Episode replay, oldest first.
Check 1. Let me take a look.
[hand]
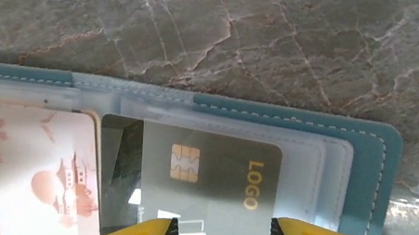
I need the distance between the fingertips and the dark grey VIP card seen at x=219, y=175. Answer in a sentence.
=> The Euclidean distance from the gripper fingertips to the dark grey VIP card seen at x=219, y=175 is 0.7 inches.
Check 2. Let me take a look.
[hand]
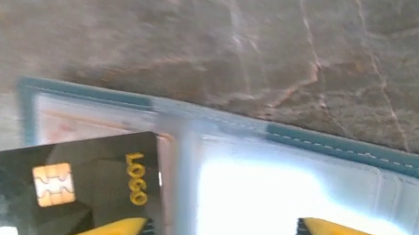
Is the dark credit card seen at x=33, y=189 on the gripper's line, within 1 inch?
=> nope
